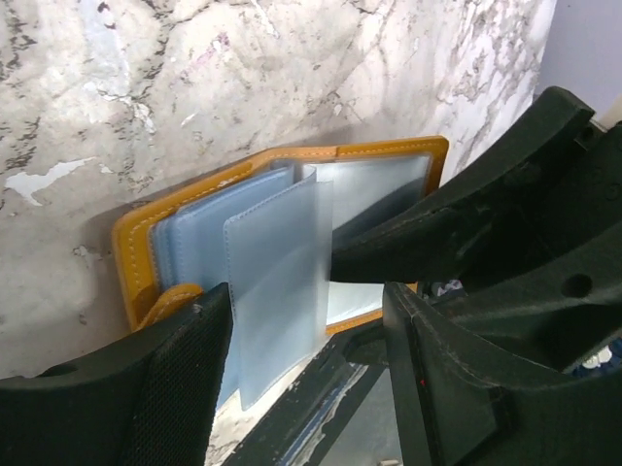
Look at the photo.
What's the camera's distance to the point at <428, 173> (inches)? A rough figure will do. 8 inches
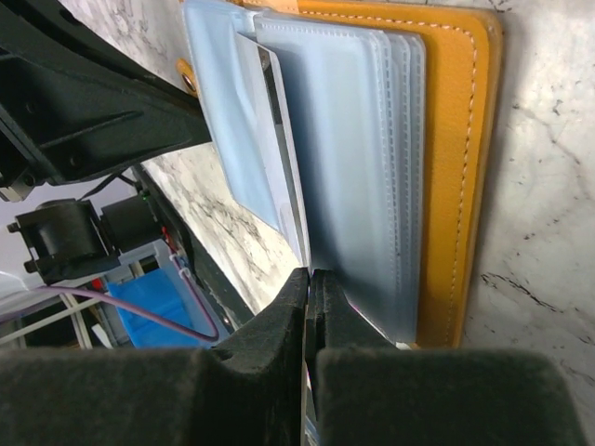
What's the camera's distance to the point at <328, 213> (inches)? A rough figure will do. 5 inches
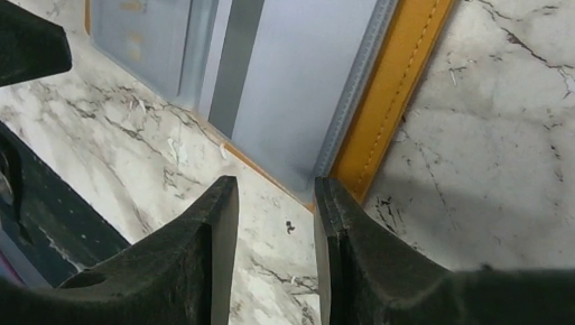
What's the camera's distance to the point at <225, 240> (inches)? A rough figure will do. 5 inches
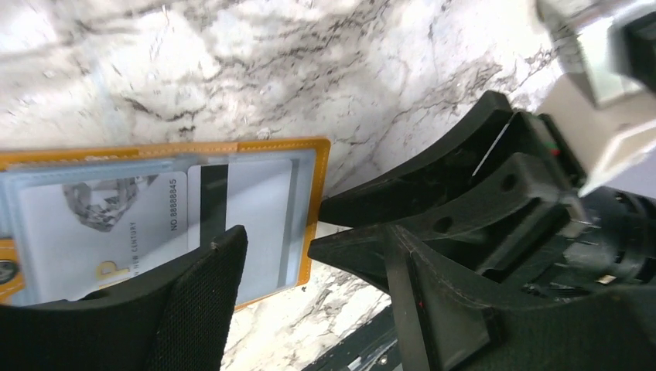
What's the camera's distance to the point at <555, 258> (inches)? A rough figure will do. 6 inches
